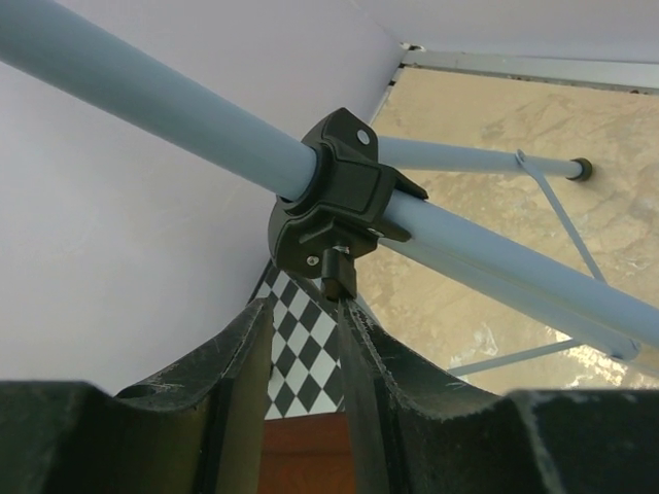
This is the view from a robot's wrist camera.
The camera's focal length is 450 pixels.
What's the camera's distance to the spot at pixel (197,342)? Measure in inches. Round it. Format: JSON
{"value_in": 30}
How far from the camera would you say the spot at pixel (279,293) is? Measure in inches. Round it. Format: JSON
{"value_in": 27}
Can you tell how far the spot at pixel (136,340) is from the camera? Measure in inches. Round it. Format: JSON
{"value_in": 28}
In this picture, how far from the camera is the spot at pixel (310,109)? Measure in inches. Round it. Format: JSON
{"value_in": 27}
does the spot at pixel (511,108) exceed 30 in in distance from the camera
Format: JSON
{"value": false}
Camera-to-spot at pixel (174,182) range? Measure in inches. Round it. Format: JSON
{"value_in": 25}
